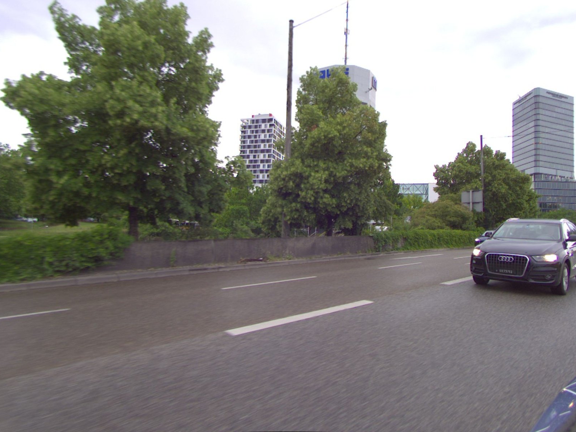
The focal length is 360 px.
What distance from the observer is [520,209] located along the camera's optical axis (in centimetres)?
4542

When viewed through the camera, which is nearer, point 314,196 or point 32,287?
point 32,287

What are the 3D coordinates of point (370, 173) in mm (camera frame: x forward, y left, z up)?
(17754, -4097, 2018)

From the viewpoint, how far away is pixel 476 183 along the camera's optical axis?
37.3m

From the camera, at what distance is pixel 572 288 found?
7.55 metres

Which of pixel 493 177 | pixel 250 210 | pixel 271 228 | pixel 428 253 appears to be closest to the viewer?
pixel 428 253

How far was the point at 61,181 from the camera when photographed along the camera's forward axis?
942cm

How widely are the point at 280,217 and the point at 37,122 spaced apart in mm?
11624

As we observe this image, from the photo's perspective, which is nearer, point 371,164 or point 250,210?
point 371,164

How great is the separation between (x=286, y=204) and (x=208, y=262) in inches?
208

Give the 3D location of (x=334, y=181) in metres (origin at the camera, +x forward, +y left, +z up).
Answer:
(16.50, -2.18, 1.55)

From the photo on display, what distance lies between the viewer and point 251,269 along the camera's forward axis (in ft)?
39.2

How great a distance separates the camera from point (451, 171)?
4117 cm

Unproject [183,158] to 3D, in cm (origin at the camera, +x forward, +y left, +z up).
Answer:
(1112, 327, 172)

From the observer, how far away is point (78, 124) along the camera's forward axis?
10456 mm

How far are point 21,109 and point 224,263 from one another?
23.1 feet

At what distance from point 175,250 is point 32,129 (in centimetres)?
509

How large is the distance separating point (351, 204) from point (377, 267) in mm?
5283

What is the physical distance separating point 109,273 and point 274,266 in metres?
5.31

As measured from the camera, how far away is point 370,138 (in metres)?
18.0

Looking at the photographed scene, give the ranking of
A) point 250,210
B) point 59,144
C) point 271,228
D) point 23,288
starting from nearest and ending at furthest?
point 23,288, point 59,144, point 271,228, point 250,210

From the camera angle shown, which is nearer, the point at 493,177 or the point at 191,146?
the point at 191,146

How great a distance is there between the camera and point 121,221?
10519 millimetres
